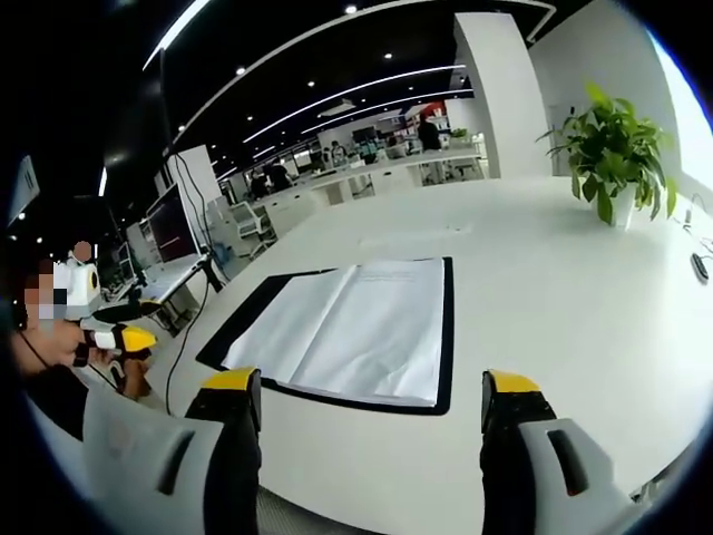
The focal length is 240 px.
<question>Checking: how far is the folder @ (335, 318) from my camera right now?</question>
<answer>Looks like 37.2cm.</answer>
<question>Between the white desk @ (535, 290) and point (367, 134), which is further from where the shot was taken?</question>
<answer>Point (367, 134), it's more distant.</answer>
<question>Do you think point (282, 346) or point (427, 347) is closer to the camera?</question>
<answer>That's point (427, 347).</answer>
